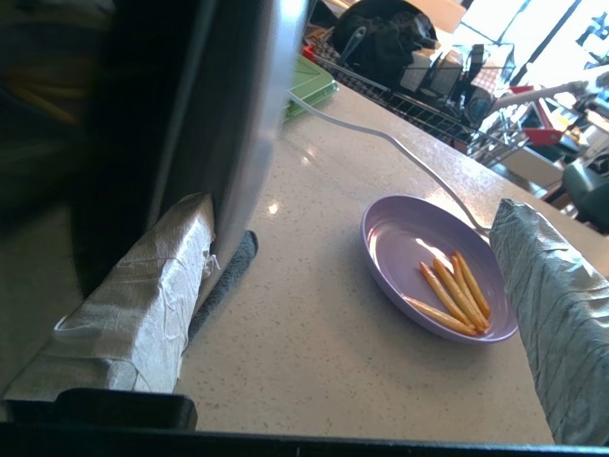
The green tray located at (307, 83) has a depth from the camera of 61.5cm.
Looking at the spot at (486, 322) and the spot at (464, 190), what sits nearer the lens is the spot at (486, 322).
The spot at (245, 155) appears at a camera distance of 12.6cm.
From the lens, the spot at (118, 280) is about 9.0cm away.
